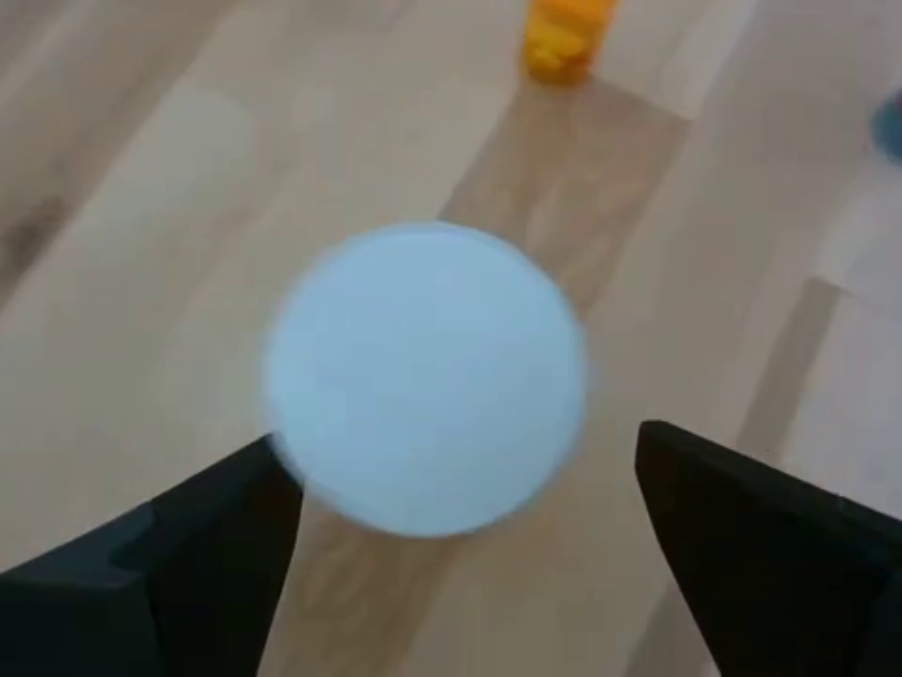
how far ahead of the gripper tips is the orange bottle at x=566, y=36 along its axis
That'd be 7.4 cm.
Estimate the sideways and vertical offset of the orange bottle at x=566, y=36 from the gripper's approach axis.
Move 2.9 cm to the right and 7.6 cm up.
